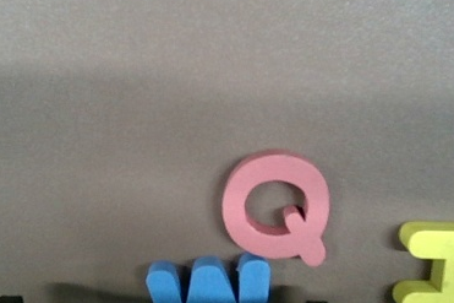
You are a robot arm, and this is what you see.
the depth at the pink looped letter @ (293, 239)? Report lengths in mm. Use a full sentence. The pink looped letter @ (293, 239) appears at a camera distance of 145 mm.
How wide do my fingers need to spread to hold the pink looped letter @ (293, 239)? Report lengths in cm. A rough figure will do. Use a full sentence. The span of the pink looped letter @ (293, 239) from edge to edge is 3 cm.
